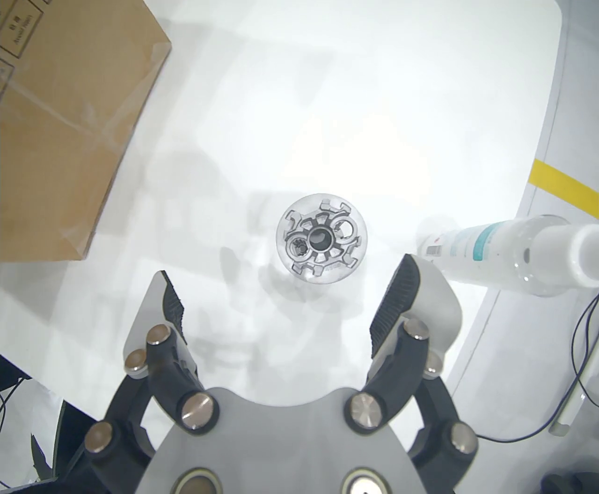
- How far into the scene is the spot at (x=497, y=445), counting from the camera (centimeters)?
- Roughly 75.2 cm
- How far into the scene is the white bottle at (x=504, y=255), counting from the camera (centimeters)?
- Roughly 10.6 cm
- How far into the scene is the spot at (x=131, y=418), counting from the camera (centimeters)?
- Roughly 7.1 cm
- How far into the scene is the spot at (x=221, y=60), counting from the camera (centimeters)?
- Roughly 20.7 cm
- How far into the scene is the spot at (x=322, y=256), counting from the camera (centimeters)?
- Roughly 14.4 cm
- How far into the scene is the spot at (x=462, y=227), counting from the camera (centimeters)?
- Roughly 18.8 cm
